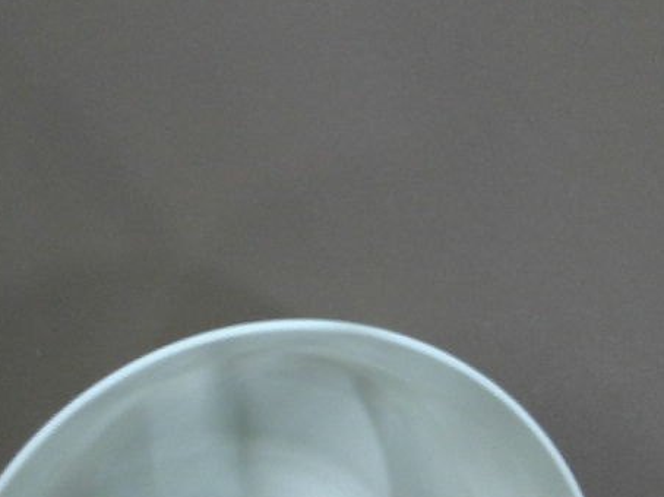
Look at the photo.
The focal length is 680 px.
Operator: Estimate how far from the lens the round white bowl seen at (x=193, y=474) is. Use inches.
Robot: 6.1 inches.
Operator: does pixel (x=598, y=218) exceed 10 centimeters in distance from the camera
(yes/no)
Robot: Yes.
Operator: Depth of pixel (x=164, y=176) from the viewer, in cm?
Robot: 16.0 centimeters.
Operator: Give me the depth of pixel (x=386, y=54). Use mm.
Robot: 171 millimeters.
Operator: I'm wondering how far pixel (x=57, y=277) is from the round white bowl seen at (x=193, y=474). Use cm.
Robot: 5.6 centimeters.
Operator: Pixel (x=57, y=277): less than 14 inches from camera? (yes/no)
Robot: Yes.
